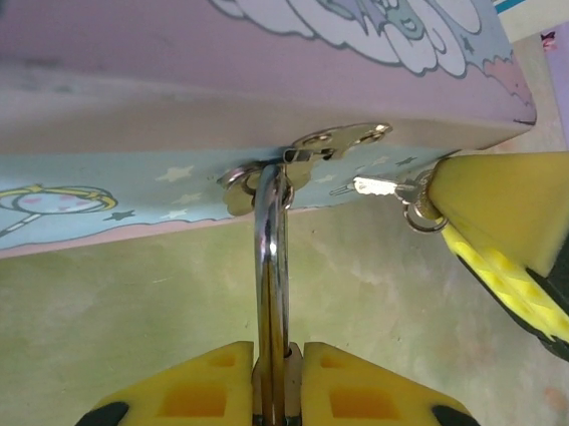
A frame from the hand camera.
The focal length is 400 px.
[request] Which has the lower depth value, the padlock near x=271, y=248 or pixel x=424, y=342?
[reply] The padlock near x=271, y=248
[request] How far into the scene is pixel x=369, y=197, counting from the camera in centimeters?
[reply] About 20.9 centimeters
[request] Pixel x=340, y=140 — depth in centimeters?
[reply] About 6.9 centimeters
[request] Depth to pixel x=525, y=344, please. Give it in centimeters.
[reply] About 30.9 centimeters
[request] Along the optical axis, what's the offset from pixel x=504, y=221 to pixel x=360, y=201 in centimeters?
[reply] About 9.4 centimeters
